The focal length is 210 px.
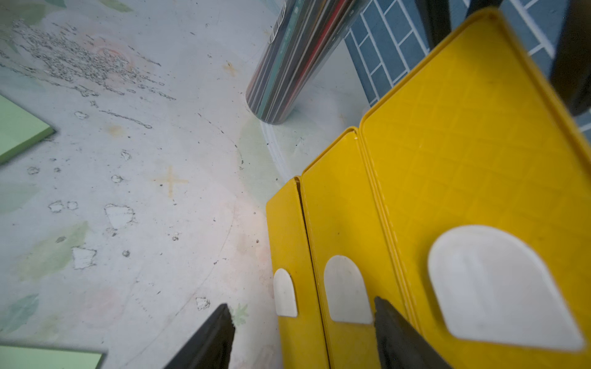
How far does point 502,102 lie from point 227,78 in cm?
31.3

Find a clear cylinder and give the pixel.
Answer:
[287, 64]

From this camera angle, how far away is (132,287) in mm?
168

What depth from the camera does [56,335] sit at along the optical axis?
0.139 meters

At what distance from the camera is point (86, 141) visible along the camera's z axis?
0.609 feet

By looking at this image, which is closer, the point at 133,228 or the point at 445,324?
the point at 445,324

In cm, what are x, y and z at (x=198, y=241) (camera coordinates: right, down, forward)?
(-9.9, 4.6, 20.5)

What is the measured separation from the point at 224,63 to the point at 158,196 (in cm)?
21.4

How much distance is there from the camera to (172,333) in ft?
0.559

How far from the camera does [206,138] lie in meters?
0.250

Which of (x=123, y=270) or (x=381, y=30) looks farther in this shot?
(x=381, y=30)

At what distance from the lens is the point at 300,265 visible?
0.180 meters

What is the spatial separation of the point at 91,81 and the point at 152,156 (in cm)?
8.8

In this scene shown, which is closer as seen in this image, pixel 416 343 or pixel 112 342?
pixel 416 343

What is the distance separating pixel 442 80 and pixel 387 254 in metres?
0.083

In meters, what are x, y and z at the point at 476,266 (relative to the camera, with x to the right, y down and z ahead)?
(0.066, 0.026, 0.077)

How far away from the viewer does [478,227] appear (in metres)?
0.077

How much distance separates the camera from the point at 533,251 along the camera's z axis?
0.069 metres
